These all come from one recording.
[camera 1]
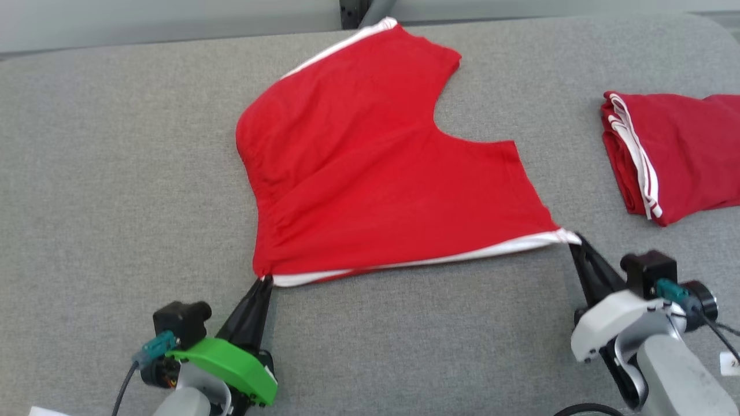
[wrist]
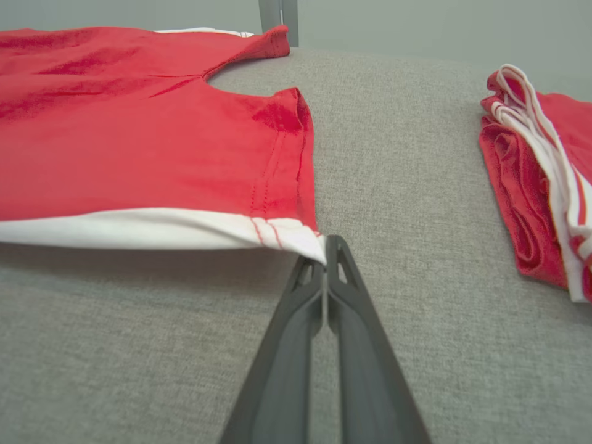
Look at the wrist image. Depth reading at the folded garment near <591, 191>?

roughly 12.3 centimeters

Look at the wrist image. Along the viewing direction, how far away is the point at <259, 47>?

roughly 25.5 centimeters

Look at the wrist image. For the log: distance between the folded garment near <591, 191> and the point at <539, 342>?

roughly 7.0 centimeters

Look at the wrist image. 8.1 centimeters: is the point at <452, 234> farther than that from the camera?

yes

